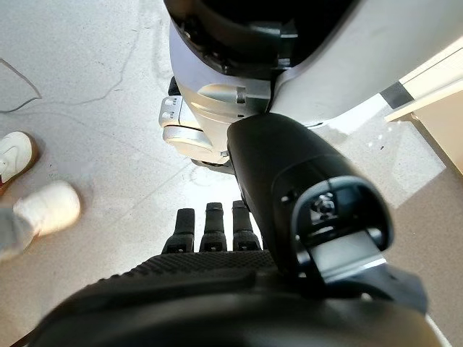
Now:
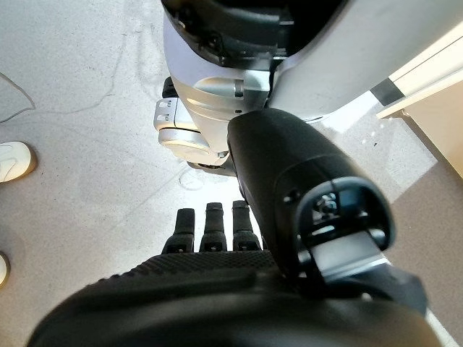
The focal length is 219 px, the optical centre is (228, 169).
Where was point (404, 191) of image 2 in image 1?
[409, 197]
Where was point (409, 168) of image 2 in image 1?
[416, 173]
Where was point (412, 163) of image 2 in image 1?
[420, 168]
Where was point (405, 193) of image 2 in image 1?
[411, 198]
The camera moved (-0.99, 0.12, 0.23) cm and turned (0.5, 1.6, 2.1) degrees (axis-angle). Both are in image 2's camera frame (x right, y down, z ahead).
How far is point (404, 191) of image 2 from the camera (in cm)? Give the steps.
Same point in image 1: (409, 197)
Lens distortion: small
With the camera's turn undone = (409, 197) rotated by (-0.5, -1.6, -2.1) degrees = (400, 192)
Disparity in x = 400 − 404 = -4 px, too small to triangulate
Estimated depth ≈ 77.5 cm
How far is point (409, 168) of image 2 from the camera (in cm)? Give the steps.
Same point in image 1: (416, 173)
Lens distortion: small
With the camera's turn undone = (416, 173) rotated by (-0.5, -1.6, -2.1) degrees = (406, 168)
Disparity in x = 406 − 409 = -3 px, too small to triangulate
Estimated depth ≈ 78.5 cm
